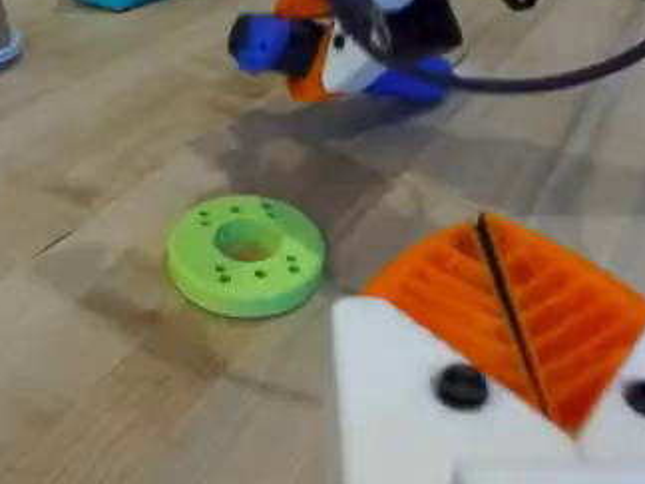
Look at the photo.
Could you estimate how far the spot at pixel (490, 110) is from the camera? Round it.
23 inches.
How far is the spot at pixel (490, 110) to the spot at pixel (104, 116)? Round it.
12 inches.
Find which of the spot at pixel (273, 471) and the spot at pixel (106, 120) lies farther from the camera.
The spot at pixel (106, 120).
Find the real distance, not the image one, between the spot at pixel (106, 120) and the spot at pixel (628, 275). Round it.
15 inches.
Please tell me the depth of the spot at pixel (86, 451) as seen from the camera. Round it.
13 inches.
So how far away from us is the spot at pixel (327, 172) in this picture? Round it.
20 inches.
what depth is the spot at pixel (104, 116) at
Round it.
21 inches.
